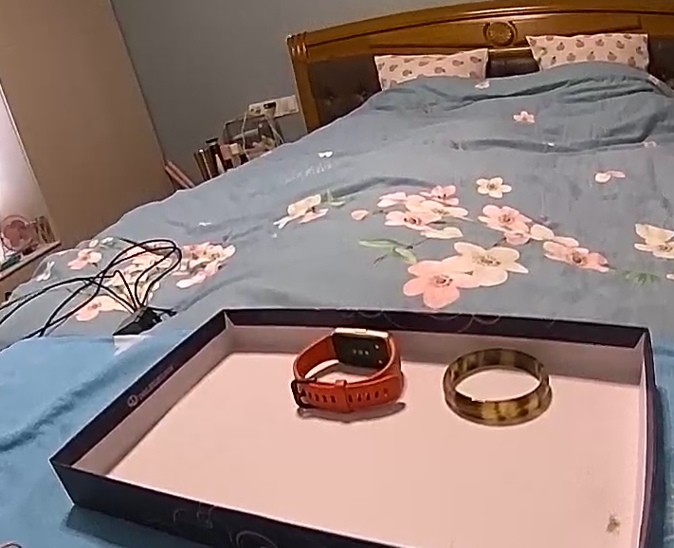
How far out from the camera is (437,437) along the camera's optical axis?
294 mm

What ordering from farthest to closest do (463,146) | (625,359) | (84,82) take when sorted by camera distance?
(84,82) → (463,146) → (625,359)

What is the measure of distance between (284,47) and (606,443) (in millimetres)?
2568

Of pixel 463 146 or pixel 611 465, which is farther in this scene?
pixel 463 146

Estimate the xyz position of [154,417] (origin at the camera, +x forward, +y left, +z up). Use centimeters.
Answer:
(35.9, 12.0, -9.2)

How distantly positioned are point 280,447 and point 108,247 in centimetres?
104.1

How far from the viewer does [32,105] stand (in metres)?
2.351

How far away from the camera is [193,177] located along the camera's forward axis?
3083mm

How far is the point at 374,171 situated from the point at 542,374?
807 mm

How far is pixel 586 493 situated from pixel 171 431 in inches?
9.76

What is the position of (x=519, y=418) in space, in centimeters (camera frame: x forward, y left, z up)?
(29.6, -9.9, -7.2)

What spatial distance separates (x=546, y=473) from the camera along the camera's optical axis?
254 millimetres

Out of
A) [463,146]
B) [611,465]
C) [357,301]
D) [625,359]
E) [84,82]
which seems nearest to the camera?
[611,465]

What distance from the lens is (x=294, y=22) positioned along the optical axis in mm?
2469

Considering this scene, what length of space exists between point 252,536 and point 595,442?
17.6 centimetres

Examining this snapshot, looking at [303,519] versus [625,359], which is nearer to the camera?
[303,519]

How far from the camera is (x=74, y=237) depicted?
2.549 m

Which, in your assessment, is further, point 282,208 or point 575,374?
point 282,208

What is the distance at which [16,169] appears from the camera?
2386mm

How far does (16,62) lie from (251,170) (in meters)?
1.526

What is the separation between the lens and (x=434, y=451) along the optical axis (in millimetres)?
284

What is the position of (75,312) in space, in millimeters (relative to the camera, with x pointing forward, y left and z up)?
(906, 433, -49)

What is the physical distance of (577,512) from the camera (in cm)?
22.6
